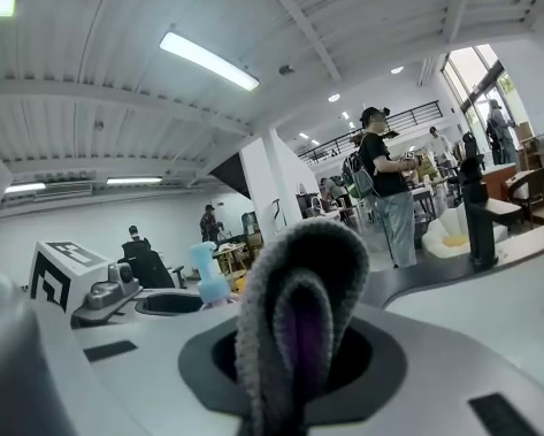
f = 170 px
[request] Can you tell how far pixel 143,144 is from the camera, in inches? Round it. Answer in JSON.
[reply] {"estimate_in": 110}
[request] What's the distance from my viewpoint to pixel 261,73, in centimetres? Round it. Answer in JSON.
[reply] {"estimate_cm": 200}
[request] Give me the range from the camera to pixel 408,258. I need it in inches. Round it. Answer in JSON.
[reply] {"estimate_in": 47}
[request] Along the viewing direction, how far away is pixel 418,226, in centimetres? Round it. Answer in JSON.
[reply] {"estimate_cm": 197}
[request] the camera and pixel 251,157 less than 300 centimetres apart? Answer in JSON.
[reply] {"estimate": false}
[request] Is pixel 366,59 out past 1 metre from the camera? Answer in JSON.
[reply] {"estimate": true}
